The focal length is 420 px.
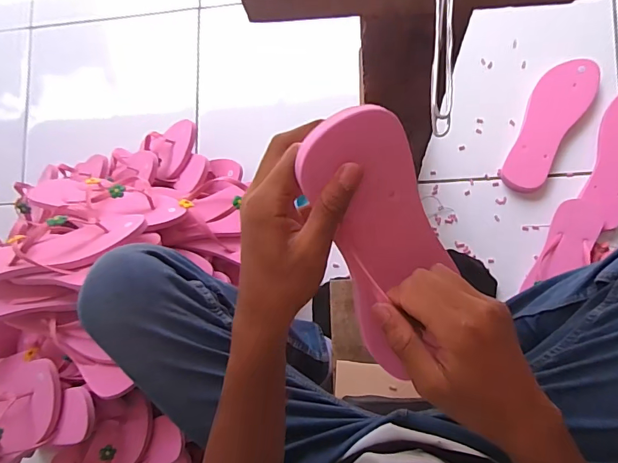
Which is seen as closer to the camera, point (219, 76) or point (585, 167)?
point (585, 167)

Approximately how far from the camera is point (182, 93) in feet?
4.41

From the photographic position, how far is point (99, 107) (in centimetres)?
119.3

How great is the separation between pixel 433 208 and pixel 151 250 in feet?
1.69

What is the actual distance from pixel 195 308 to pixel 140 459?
36.9cm

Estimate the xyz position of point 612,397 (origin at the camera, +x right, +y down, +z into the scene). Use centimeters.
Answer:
(27.4, 15.0, 35.3)

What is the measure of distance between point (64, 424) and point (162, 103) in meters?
1.00

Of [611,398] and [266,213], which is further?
[611,398]

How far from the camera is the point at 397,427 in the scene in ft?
1.46

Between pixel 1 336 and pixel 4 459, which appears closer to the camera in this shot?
pixel 4 459

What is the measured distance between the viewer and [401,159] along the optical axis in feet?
0.93

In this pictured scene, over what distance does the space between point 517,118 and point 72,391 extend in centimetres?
83.8

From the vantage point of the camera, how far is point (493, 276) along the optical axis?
0.72 meters

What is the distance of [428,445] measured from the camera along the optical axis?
424 millimetres

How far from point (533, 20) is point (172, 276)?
0.77 meters

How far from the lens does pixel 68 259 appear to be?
558 millimetres

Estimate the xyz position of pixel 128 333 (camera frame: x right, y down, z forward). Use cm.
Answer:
(-16.4, 9.5, 38.4)

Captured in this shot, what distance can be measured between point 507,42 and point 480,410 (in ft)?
2.45

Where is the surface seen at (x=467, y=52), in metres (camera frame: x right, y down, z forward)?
(0.294, -0.325, 0.802)

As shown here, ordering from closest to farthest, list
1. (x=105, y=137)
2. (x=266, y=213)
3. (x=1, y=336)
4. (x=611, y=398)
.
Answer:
(x=266, y=213) < (x=611, y=398) < (x=1, y=336) < (x=105, y=137)

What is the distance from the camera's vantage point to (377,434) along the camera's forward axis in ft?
1.46

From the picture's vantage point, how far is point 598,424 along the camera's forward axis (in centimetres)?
35.8

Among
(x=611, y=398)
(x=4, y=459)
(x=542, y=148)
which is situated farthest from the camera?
(x=542, y=148)
